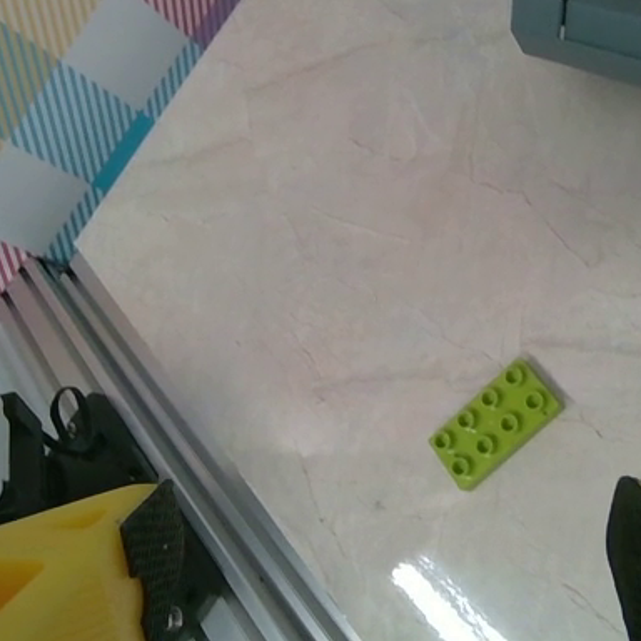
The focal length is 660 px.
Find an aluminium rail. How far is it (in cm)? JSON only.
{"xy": [174, 434], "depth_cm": 44.5}
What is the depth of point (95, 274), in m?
0.563
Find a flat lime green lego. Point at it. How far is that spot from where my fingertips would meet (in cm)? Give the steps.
Where the fingertips would meet: pixel (393, 516), depth ≈ 9.3 cm
Flat lime green lego: pixel (496, 424), depth ≈ 31.4 cm
Ahead = object depth - fingertip depth = 31.4 - 9.3 = 22.1 cm
Right of the fingertips ≈ 5.3 cm
Down from the fingertips ≈ 3.9 cm
Total distance = √(ahead² + right² + down²) = √(22.1² + 5.3² + 3.9²) = 23.1 cm
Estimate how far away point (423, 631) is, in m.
0.310
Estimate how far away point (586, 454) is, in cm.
29.8
